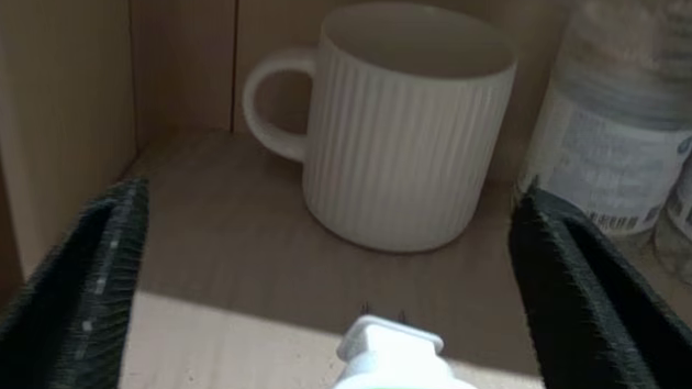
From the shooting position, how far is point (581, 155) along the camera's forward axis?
33.3cm

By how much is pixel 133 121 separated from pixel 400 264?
16.4 cm

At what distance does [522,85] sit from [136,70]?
203 mm

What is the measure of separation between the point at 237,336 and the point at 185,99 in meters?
0.174

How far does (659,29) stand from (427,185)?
0.367 feet

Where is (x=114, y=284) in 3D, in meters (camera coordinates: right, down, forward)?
(-0.032, 0.012, 0.097)

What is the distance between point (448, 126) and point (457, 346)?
94 mm

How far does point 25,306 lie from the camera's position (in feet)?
0.288

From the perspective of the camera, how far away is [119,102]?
35.9cm

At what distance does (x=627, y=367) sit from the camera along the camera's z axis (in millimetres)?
97

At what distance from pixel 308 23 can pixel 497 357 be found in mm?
197

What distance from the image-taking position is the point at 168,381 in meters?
0.270

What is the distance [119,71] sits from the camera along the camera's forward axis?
35.1 centimetres

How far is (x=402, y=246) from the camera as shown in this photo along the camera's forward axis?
350 mm

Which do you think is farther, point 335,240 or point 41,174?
point 335,240

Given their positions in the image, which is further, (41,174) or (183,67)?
(183,67)

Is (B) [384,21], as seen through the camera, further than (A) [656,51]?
Yes

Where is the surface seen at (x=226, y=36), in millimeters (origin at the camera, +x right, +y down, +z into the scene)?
(-66, -87, 394)

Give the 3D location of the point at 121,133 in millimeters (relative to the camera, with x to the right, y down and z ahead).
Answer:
(-119, -32, 370)

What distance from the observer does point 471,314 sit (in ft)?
1.074

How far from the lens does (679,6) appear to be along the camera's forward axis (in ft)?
0.983
